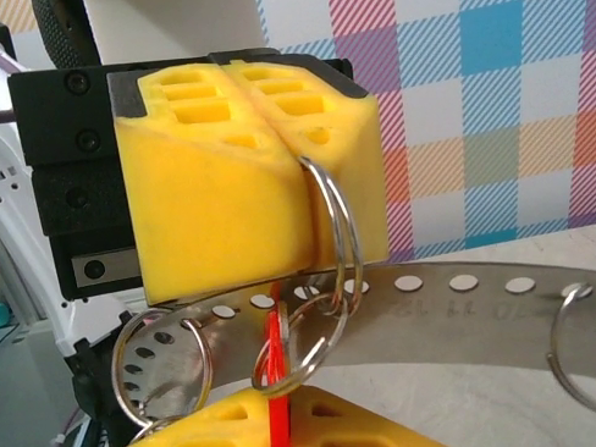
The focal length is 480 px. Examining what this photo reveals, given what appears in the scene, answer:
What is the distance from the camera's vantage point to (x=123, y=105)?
87mm

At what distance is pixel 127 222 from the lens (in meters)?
0.134

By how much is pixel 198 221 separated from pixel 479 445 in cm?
45.9

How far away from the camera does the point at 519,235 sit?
824mm

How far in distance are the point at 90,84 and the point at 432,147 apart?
0.675m

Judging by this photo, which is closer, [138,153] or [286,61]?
[138,153]

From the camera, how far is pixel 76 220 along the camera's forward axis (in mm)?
129

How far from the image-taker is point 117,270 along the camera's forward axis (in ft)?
0.463

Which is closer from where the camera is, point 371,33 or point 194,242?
point 194,242

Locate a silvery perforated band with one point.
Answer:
[476,285]

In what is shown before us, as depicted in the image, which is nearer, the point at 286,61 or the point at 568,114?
the point at 286,61

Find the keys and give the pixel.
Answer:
(277,363)

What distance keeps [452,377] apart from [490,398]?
1.74 inches

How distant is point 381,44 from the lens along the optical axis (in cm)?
67.3

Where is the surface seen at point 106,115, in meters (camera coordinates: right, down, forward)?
(-0.051, -0.029, 0.125)

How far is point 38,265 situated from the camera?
41.4cm

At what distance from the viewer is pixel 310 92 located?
0.316ft

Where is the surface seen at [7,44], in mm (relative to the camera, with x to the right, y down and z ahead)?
(-245, -151, 394)

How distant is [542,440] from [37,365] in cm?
62.8
